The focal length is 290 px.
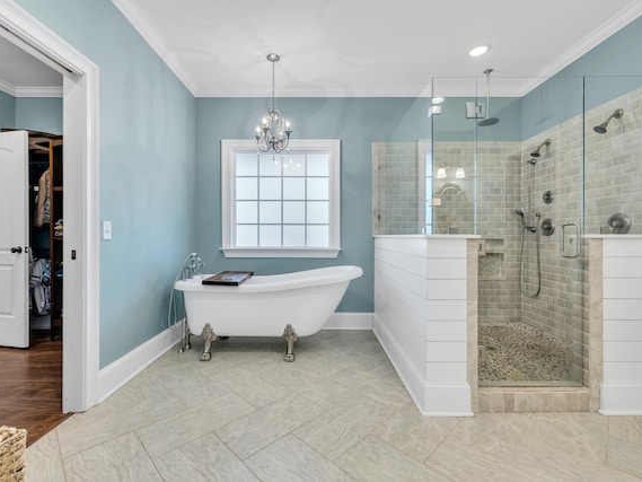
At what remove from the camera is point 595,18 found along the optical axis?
224 centimetres

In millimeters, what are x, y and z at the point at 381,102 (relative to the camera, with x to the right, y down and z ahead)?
(656, -1513, 3187)

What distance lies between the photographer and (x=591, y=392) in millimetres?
1735

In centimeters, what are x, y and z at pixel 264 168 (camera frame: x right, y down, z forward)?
(-65, -83, 330)

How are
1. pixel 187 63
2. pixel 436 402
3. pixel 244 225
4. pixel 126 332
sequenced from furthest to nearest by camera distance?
1. pixel 244 225
2. pixel 187 63
3. pixel 126 332
4. pixel 436 402

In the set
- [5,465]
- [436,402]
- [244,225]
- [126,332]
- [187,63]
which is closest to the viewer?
[5,465]

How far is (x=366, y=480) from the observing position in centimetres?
122

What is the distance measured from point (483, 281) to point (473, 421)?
835 millimetres

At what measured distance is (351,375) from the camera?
83.8 inches

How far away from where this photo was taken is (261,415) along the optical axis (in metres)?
1.62

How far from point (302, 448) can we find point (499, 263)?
194 centimetres

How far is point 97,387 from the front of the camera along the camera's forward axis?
1.71m

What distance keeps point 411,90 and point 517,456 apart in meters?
3.15

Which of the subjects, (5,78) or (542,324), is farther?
(5,78)

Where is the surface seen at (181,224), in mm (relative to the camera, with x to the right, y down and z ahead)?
(-1412, -170, 2864)

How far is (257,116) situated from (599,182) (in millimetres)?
2950

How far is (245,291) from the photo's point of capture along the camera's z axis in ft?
7.47

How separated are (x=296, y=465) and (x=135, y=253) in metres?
1.77

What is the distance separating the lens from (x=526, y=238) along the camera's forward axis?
2224 millimetres

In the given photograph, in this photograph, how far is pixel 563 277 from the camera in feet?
6.53

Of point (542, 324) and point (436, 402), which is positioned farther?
point (542, 324)

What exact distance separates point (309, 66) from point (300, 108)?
1.63 ft
